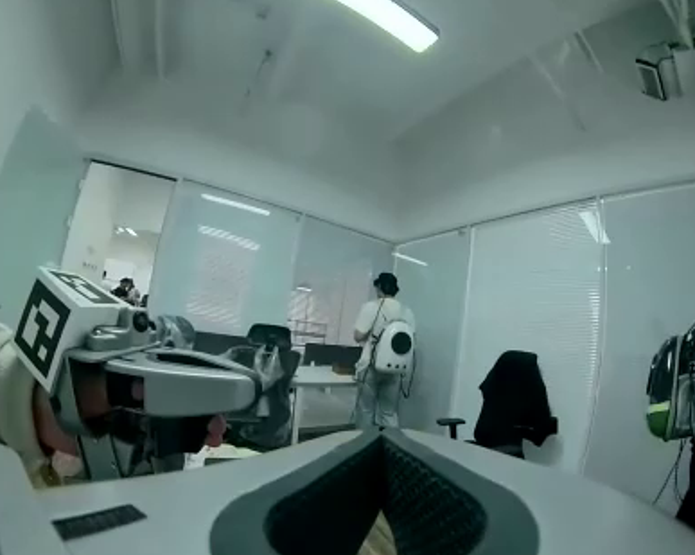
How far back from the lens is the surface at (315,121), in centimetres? 312 cm.
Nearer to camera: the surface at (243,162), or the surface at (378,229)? The surface at (243,162).
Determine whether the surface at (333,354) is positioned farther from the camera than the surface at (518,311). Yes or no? Yes.
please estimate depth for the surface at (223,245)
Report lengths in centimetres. 257 cm.
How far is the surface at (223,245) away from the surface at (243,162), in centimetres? 90 cm.
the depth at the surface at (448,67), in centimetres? 231 cm.
